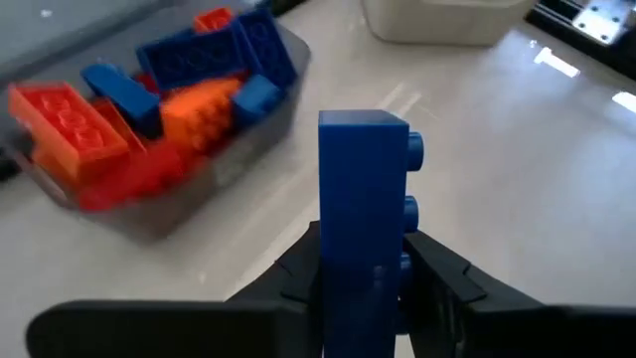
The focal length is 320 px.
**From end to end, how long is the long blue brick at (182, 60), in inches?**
2.6 inches

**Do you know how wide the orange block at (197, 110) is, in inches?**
1.7 inches

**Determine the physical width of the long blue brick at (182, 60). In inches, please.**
1.2 inches

